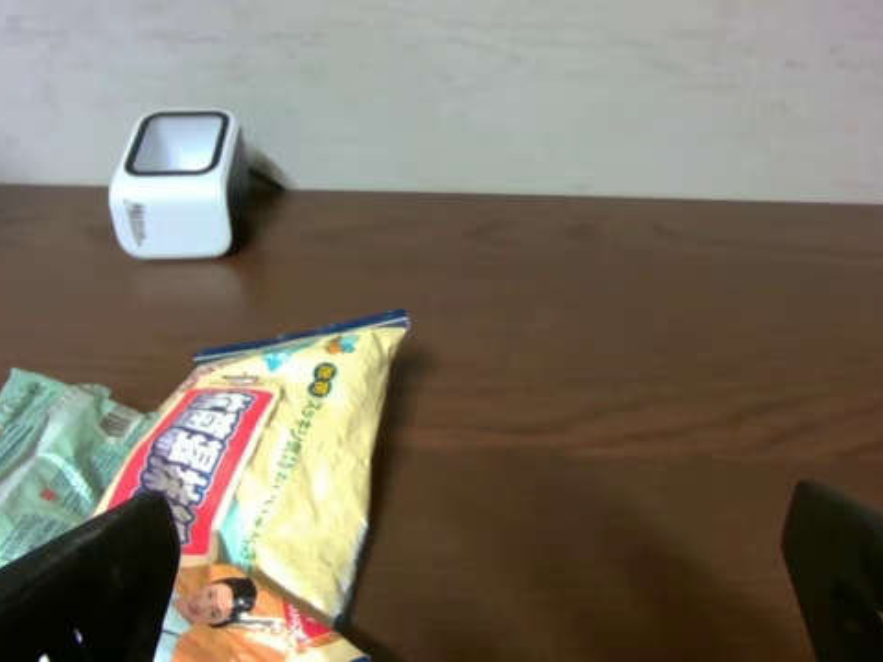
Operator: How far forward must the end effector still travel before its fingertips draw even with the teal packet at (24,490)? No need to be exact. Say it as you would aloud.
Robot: Twelve centimetres.
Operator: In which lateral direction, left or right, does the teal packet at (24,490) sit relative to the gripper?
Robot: Left.
